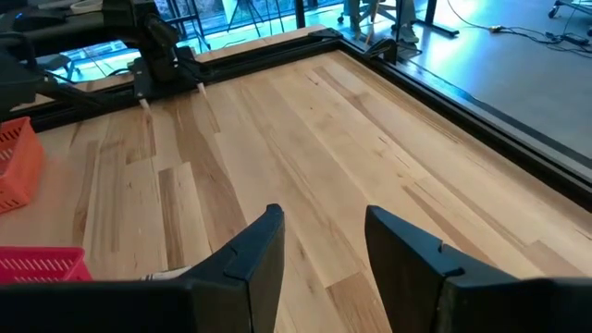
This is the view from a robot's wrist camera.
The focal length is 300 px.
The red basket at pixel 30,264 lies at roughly 269 millimetres from the camera.
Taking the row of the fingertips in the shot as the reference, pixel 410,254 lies below it.
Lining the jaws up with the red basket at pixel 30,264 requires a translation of 258 millimetres to the left and 122 millimetres down.
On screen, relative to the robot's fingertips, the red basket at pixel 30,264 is lower.
